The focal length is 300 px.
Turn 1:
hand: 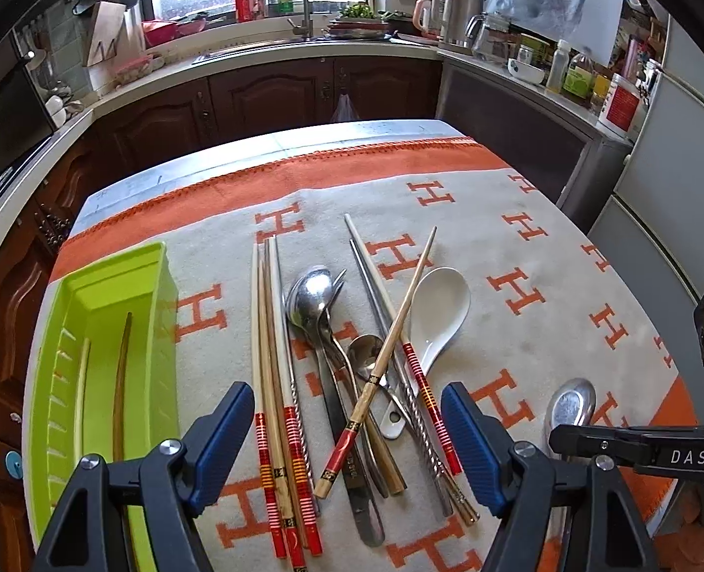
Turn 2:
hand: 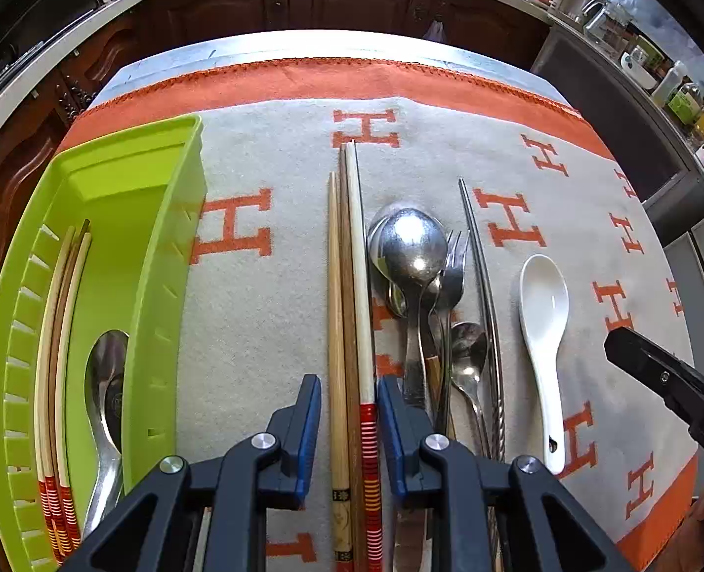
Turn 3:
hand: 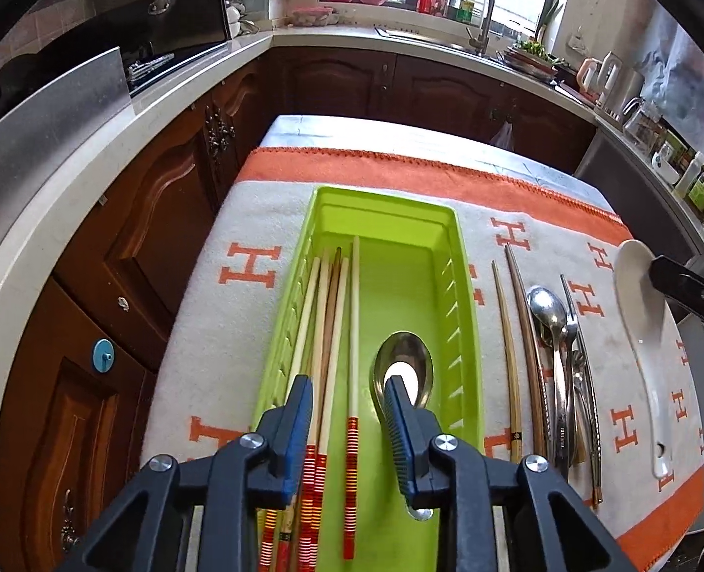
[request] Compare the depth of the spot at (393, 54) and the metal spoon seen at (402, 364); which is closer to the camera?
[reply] Looks like the metal spoon seen at (402, 364).
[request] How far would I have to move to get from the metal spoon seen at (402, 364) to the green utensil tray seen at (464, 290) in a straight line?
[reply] Around 6.4 cm, point to point.
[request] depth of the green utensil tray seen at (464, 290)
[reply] Close to 19.4 cm.
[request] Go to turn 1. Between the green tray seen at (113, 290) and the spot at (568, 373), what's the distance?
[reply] My estimate is 39.0 cm.
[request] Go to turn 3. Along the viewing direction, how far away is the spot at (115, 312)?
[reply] I'd say 26.3 cm.
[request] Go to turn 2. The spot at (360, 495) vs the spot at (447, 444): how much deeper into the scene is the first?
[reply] About 2.8 cm.
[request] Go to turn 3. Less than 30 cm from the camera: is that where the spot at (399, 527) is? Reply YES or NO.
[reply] YES
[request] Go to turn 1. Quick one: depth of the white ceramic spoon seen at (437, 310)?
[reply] Somewhere near 20.9 cm.
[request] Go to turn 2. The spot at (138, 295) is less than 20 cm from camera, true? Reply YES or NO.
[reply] YES
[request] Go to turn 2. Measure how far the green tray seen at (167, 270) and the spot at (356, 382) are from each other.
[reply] That's roughly 9.2 cm.
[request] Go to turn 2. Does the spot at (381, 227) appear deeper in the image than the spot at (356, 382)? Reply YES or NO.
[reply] YES
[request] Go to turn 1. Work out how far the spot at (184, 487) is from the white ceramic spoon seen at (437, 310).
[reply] ~18.8 cm
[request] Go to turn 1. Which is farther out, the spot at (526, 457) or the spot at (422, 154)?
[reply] Looks like the spot at (422, 154).
